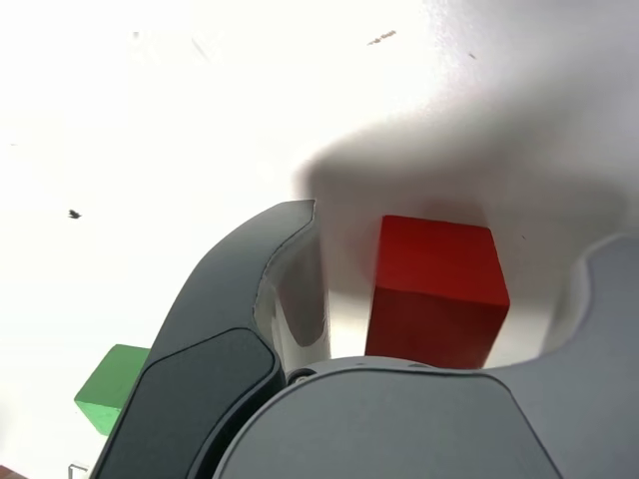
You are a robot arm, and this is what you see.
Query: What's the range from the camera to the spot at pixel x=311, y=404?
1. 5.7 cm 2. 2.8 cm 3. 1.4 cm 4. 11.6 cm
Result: 1.
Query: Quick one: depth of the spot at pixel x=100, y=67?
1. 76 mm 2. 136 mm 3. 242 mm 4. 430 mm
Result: 2.
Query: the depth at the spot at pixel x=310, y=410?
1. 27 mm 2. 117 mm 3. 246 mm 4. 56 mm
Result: 4.
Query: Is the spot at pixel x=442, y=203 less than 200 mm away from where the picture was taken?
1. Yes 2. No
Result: 1.
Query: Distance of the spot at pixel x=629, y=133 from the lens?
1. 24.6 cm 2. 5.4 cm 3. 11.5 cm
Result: 3.
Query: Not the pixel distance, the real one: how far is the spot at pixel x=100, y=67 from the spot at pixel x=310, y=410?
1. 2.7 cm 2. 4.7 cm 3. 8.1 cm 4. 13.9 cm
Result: 4.
